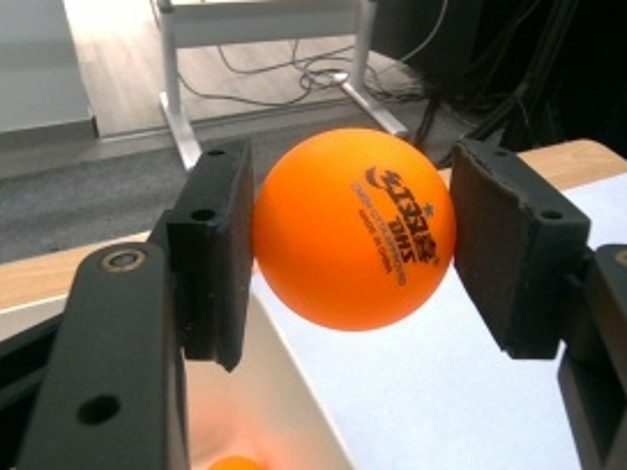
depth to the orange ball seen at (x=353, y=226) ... 0.10 meters
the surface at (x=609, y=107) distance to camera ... 1.49 meters
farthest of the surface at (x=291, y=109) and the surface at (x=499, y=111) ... the surface at (x=291, y=109)
